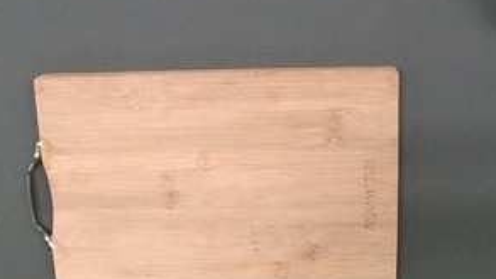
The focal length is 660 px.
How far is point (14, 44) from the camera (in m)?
0.60
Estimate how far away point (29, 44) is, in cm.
60.0
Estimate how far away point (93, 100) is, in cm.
59.9
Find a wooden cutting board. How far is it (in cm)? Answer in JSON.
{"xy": [214, 190], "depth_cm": 61.7}
